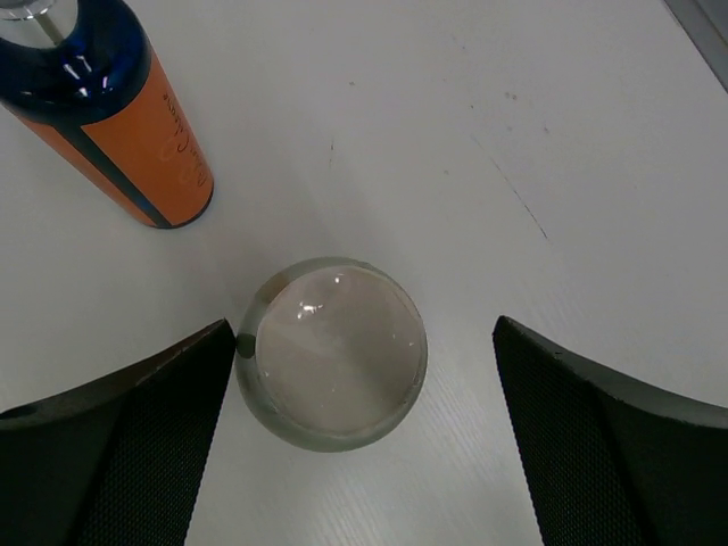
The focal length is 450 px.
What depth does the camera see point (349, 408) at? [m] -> Somewhere near 0.127 metres.
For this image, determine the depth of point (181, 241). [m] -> About 0.281 metres.
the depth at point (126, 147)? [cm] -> Looks like 18.2 centimetres.
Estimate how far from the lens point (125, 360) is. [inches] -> Roughly 10.3 inches from the viewpoint.
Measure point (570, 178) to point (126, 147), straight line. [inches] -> Best guess: 11.4 inches.
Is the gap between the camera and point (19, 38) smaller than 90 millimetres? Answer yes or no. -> No.
